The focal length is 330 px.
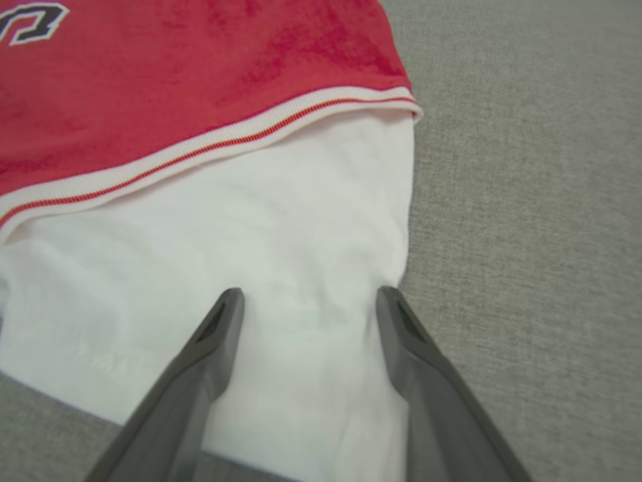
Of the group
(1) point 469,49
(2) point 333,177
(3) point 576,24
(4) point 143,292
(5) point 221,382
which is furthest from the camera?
(3) point 576,24

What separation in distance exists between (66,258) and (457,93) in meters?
0.17

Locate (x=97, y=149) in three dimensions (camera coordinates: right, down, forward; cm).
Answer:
(-8.4, -3.4, 12.2)

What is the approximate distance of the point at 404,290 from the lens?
4.13 inches

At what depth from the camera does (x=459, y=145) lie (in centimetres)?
13.9

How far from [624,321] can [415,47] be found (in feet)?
0.51

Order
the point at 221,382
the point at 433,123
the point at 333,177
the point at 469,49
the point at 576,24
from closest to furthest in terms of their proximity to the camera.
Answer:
the point at 221,382
the point at 333,177
the point at 433,123
the point at 469,49
the point at 576,24

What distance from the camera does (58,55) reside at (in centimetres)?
13.4

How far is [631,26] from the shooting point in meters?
0.21

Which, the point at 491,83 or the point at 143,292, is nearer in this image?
the point at 143,292

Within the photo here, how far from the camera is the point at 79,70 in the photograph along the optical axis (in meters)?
0.13

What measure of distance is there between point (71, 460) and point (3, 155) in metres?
0.11

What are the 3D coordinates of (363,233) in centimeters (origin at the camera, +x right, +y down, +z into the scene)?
(1.4, -0.2, 11.1)

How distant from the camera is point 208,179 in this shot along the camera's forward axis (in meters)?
0.12

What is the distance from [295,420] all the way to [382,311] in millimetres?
38

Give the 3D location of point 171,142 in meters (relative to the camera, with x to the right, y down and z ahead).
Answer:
(-0.057, -0.038, 0.127)

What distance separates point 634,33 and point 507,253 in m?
0.20

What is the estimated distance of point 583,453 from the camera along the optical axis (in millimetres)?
81

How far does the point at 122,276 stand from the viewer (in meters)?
0.10

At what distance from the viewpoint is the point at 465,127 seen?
145mm

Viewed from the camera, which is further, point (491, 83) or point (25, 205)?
point (491, 83)

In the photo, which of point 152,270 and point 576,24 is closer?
point 152,270

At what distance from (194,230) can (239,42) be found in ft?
0.30
